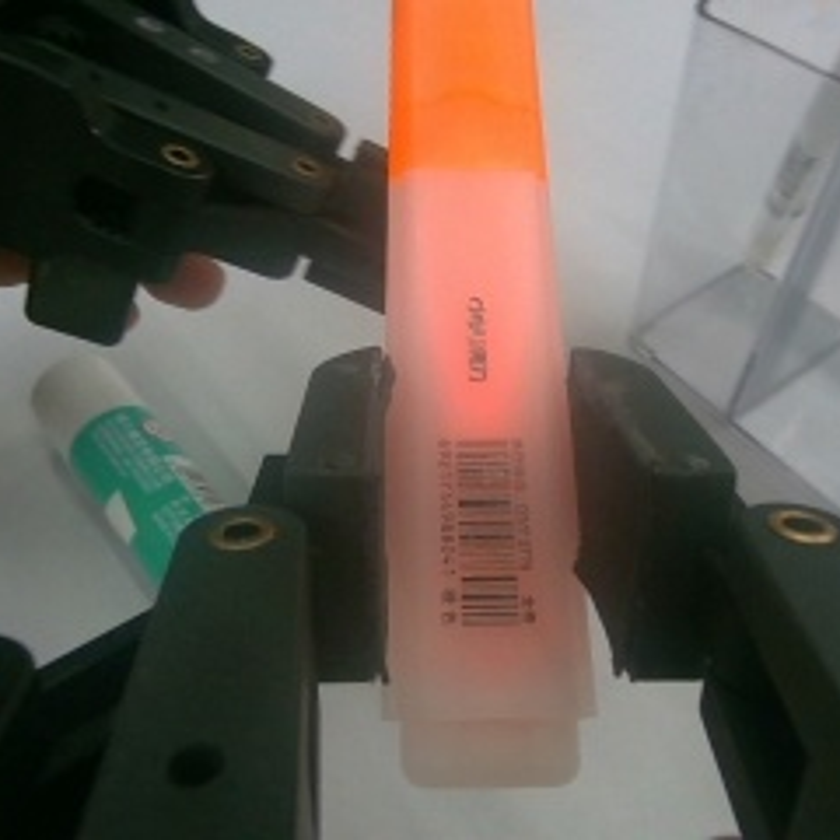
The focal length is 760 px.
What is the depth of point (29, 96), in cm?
10.3
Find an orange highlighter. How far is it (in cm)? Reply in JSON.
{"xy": [488, 617], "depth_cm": 8.4}
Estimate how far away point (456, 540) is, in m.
0.09
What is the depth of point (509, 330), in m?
0.09
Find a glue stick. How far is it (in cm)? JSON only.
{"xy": [138, 474], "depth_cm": 18.5}
